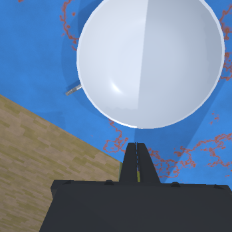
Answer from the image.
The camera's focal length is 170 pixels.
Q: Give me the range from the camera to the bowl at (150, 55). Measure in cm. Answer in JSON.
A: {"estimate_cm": 21.6}
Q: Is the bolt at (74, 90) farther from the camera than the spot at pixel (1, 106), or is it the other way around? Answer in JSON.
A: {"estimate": "spot at pixel (1, 106)"}
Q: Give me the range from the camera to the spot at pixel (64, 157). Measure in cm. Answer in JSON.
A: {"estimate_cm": 158.4}
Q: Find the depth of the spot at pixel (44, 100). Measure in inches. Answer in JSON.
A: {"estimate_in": 10.7}
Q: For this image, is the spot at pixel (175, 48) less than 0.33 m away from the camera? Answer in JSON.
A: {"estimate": true}
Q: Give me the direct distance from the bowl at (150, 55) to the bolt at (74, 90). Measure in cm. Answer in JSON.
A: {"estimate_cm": 12.1}
